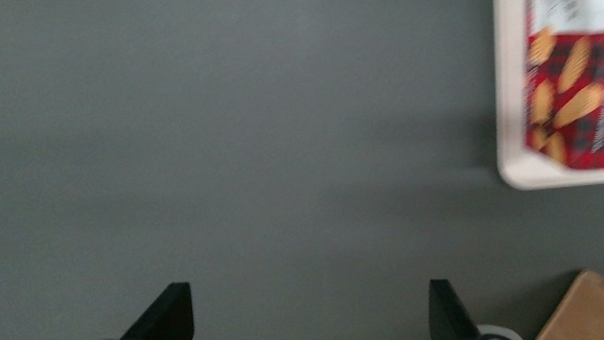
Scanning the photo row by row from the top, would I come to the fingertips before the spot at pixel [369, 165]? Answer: No.
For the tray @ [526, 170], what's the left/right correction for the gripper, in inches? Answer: It's 9.0 inches to the right.
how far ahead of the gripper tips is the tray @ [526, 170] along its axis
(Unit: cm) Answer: Roughly 29.6 centimeters ahead of the tips.
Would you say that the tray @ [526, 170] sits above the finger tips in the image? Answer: Yes.
